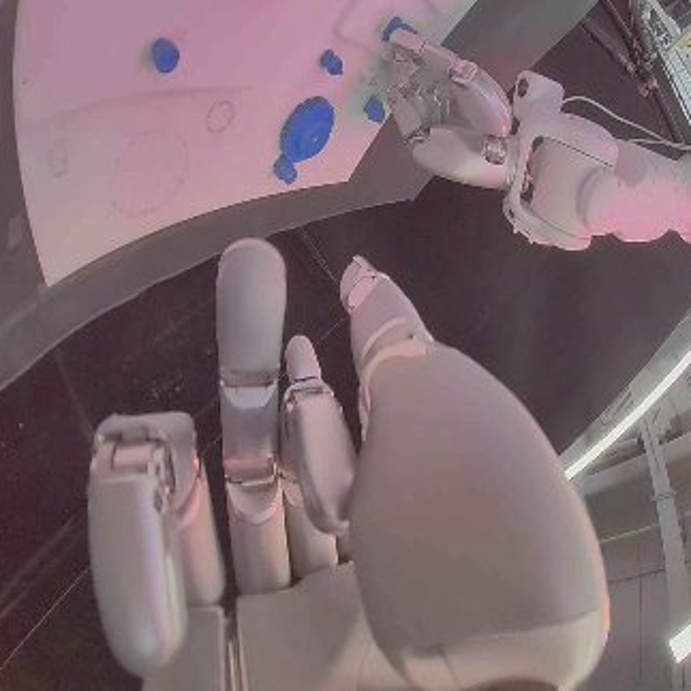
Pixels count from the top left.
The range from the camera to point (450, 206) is 0.88 m.
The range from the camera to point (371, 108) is 0.31 m.
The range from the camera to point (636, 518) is 1.55 m.
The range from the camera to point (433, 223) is 0.91 m.
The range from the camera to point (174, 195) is 0.22 m.
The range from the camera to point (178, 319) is 0.76 m.
